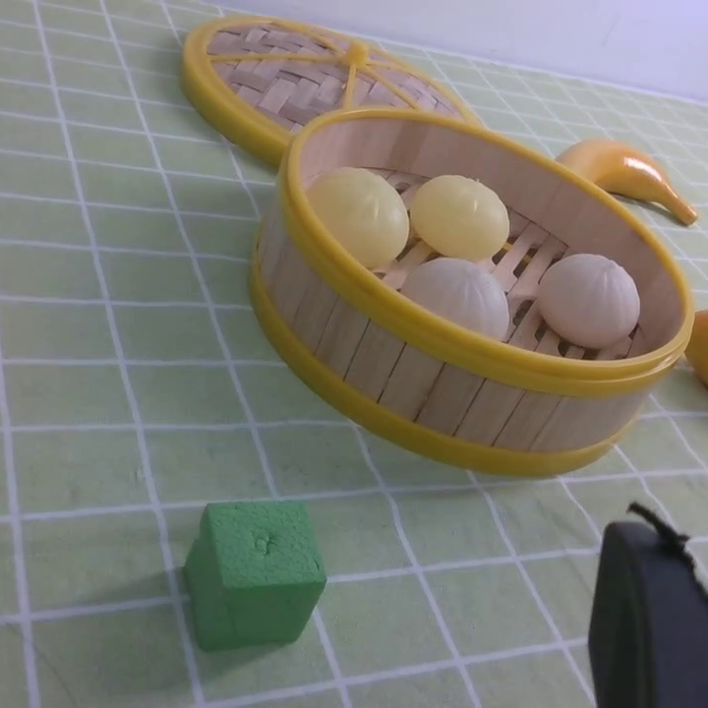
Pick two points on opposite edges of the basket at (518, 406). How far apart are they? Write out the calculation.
Actual size: about 19.0 cm
Opposite edges: (272, 209), (655, 383)
Size in the image = sqrt((655 - 272)^2 + (383 - 209)^2) = 421 px
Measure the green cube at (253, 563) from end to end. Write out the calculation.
Actual size: about 4.6 cm
Opposite edges: (248, 502), (261, 644)
Size in the image = sqrt((261 - 248)^2 + (644 - 502)^2) = 143 px
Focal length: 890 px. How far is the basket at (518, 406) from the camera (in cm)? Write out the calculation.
Depth = focal length * actual size / size in the image = 890 * 19.0 / 421 = 40.2 cm
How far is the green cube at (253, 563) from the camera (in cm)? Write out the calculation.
Depth = focal length * actual size / size in the image = 890 * 4.6 / 143 = 28.6 cm
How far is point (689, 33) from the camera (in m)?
0.951
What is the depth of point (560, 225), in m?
0.549
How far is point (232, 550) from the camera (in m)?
0.277
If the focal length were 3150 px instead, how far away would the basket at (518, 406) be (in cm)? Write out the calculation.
Depth = focal length * actual size / size in the image = 3150 * 19.0 / 421 = 142.2 cm
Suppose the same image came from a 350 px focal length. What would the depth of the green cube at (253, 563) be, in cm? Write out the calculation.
Depth = focal length * actual size / size in the image = 350 * 4.6 / 143 = 11.3 cm
